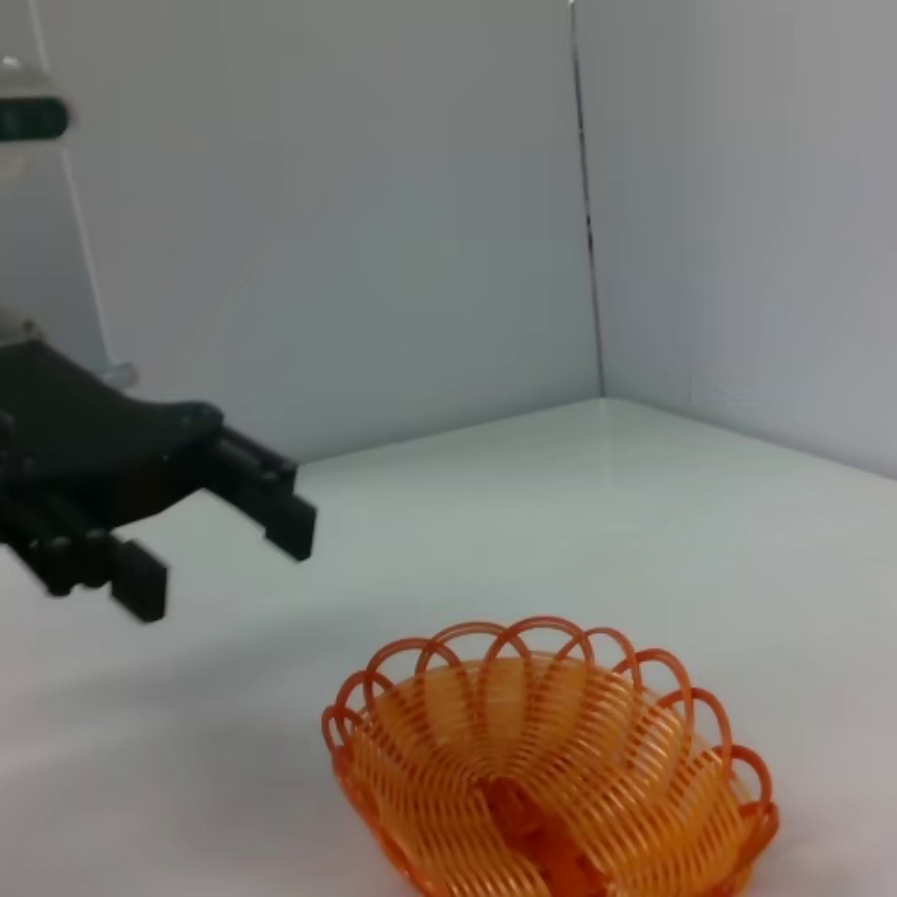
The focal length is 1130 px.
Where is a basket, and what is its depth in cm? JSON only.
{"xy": [548, 776], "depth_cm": 38.6}
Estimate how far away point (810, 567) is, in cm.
54.7
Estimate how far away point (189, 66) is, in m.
0.77
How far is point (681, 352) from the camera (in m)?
0.83
